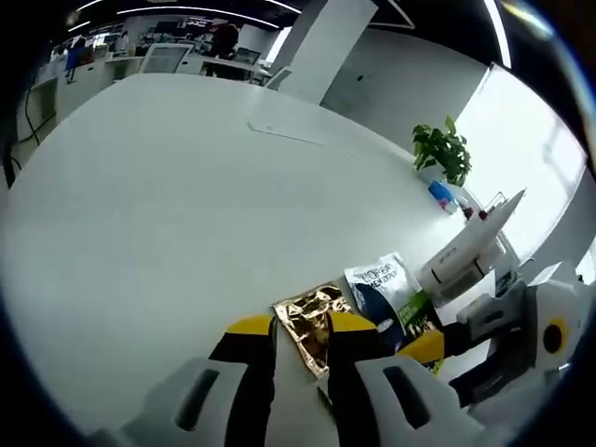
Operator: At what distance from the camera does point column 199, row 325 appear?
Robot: 10.0 cm.
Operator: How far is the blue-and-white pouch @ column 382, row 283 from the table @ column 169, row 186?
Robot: 23.8 cm.
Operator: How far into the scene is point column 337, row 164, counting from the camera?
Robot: 37.6 cm.
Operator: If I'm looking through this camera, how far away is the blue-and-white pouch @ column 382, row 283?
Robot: 18.9 cm.
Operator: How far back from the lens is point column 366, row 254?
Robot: 21.9 cm.
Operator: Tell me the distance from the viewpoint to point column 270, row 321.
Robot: 9.6 cm.
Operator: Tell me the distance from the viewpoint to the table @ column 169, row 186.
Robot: 16.0 cm.
